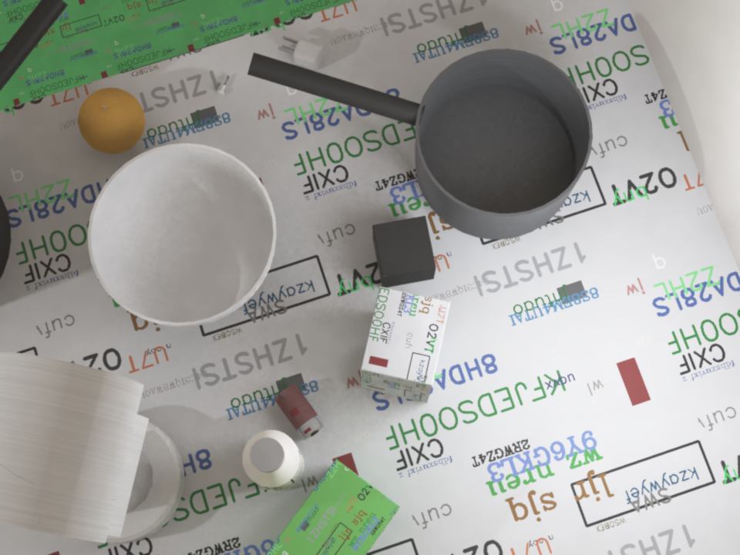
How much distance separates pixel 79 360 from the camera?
4.069ft

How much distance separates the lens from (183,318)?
3.978ft

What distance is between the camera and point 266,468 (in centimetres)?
109.2

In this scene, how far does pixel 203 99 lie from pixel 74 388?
0.613m

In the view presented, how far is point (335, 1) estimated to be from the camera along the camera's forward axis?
2112 millimetres

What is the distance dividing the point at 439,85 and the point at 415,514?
0.420 metres

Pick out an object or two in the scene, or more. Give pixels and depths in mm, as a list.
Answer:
- cube [404, 251]: 1209 mm
- battery [299, 412]: 1201 mm

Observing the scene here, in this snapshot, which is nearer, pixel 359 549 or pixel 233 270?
pixel 359 549

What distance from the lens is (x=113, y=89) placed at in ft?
4.105

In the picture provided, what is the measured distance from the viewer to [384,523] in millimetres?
1135

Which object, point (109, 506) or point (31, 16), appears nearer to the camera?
point (109, 506)

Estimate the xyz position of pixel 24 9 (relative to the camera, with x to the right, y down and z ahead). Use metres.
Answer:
(-0.587, -0.455, 2.112)

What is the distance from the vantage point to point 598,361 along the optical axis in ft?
4.058

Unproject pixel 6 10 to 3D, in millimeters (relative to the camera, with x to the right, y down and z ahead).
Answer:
(-617, -454, 2112)

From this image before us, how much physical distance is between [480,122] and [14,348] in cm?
52.6

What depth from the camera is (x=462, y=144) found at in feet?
4.214

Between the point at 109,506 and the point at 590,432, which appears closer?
the point at 109,506

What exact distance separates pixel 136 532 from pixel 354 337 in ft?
0.924
